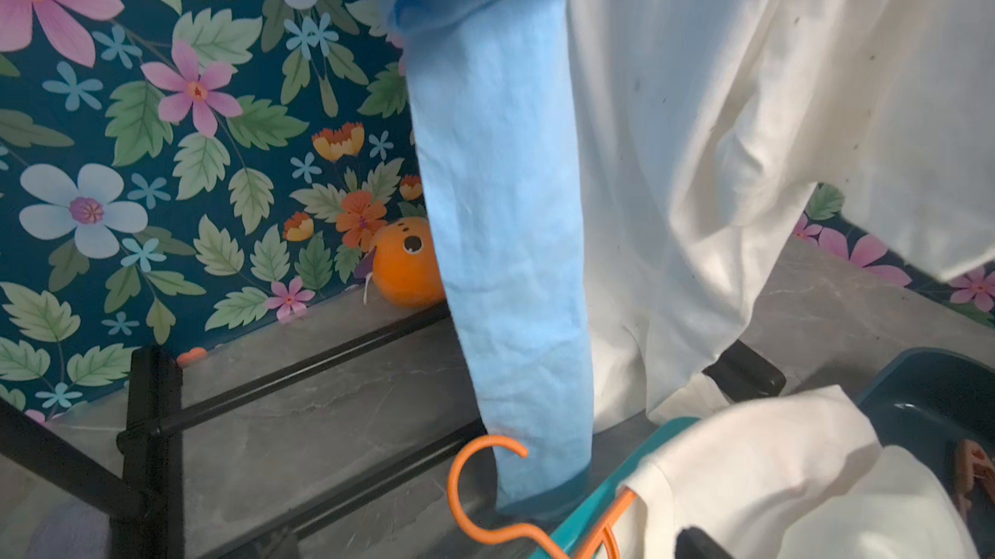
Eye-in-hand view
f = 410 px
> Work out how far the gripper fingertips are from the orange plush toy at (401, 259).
0.40 metres
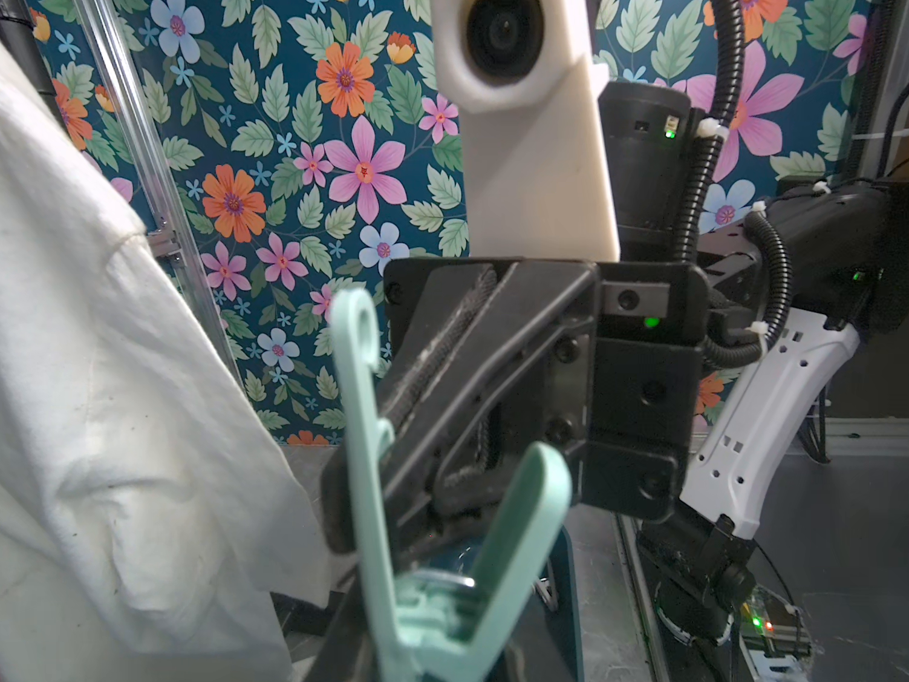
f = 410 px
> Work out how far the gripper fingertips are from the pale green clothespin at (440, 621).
0.04 metres
